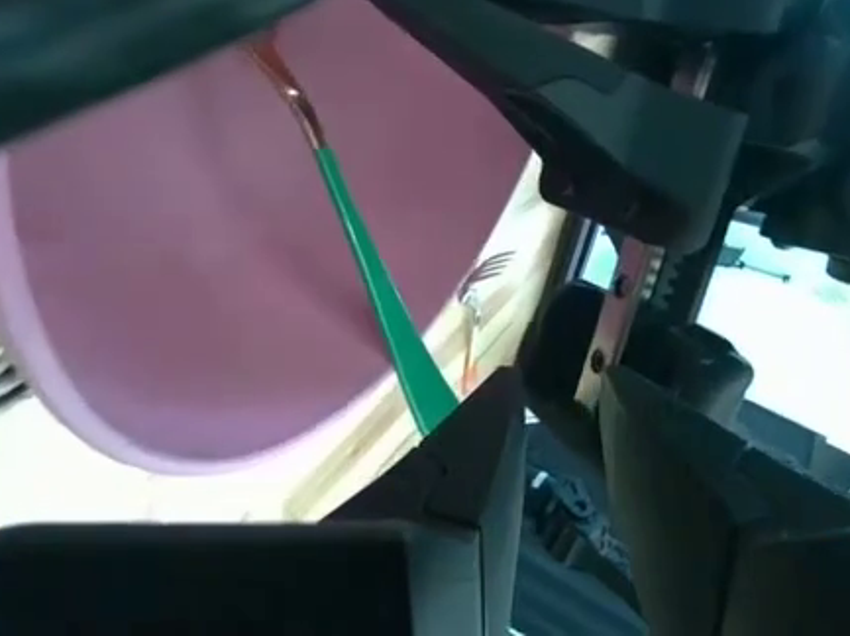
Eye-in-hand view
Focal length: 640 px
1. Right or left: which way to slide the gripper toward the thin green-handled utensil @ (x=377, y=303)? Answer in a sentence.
In the photo, the thin green-handled utensil @ (x=377, y=303) is found to the left of the gripper.
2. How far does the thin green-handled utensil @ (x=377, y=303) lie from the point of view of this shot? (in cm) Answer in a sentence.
The camera sees the thin green-handled utensil @ (x=377, y=303) at a depth of 16.0 cm.
